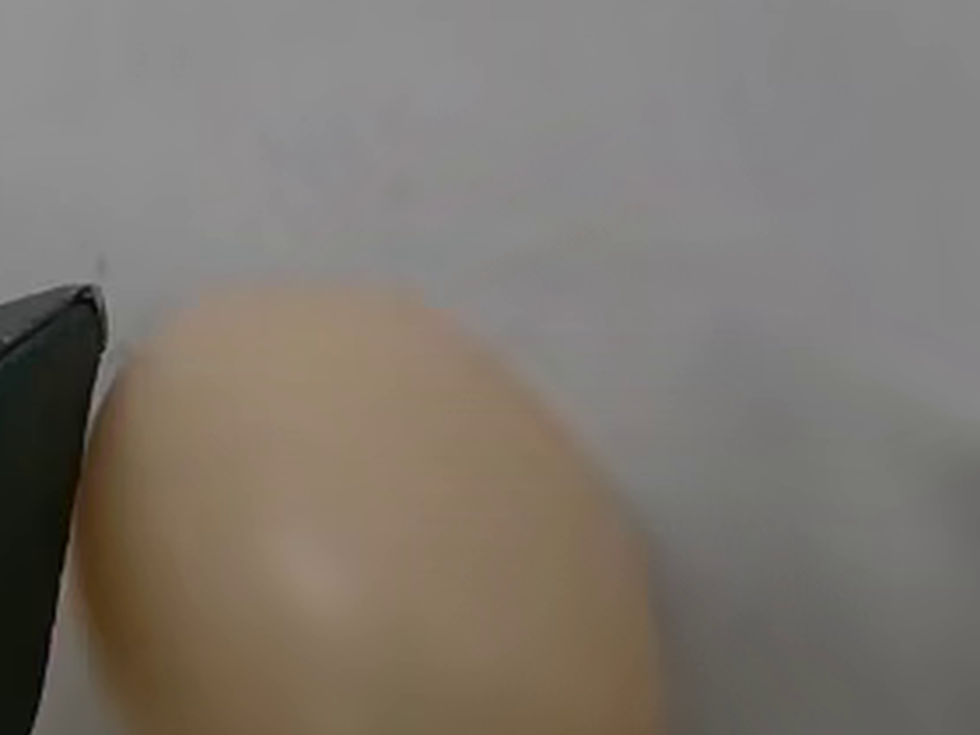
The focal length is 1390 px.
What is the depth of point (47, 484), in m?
0.089
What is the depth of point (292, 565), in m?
0.082
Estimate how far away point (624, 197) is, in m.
0.133
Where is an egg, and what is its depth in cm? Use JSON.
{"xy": [372, 621], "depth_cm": 8.0}
